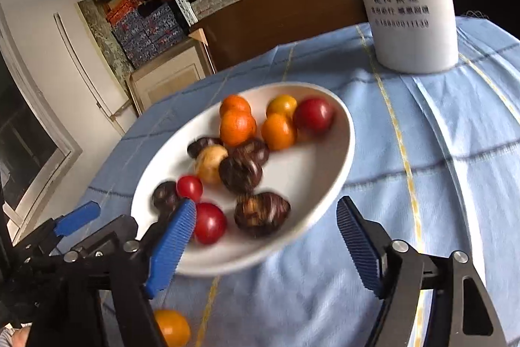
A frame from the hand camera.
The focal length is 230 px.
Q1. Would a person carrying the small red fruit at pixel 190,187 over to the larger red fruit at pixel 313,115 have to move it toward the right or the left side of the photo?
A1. right

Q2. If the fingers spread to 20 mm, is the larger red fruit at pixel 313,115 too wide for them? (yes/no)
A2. yes

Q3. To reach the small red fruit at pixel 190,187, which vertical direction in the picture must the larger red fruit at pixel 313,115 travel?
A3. down

